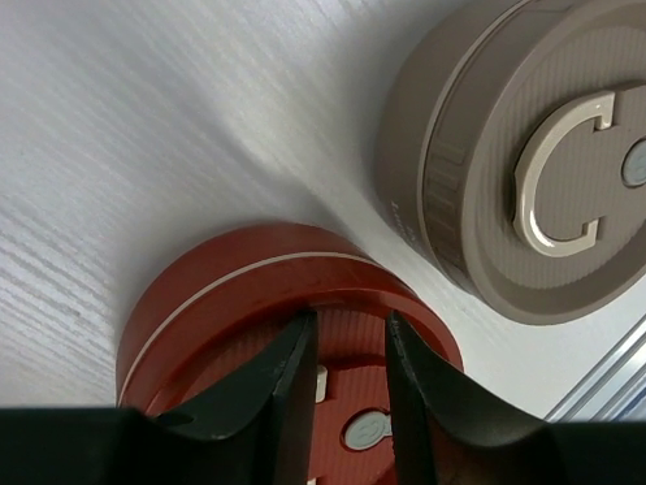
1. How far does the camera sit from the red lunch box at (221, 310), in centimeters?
Looks like 14.3 cm.
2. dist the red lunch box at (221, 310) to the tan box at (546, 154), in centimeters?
Estimated: 10.7 cm.
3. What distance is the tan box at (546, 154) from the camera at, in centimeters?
About 15.1 cm.
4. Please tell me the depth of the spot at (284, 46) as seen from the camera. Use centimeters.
17.2 cm, roughly.
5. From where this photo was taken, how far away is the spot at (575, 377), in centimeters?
Around 31.9 cm.
